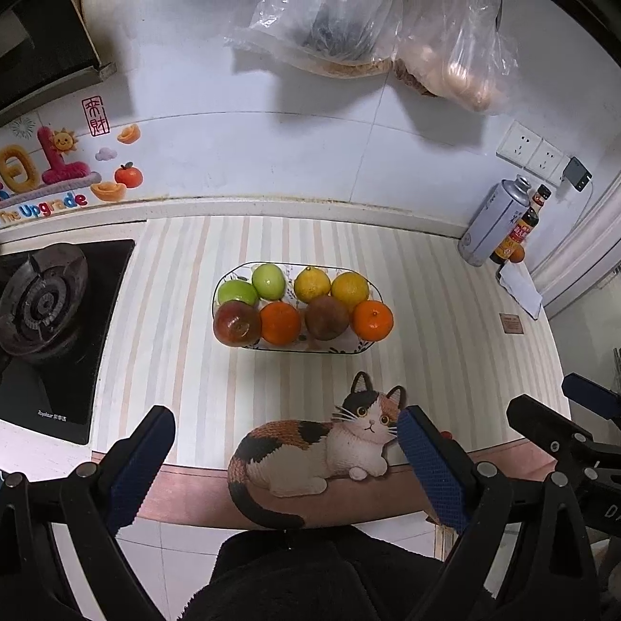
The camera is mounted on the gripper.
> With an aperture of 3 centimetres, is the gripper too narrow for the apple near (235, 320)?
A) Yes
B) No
A)
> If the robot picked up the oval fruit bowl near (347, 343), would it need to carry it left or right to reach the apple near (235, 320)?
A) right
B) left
B)
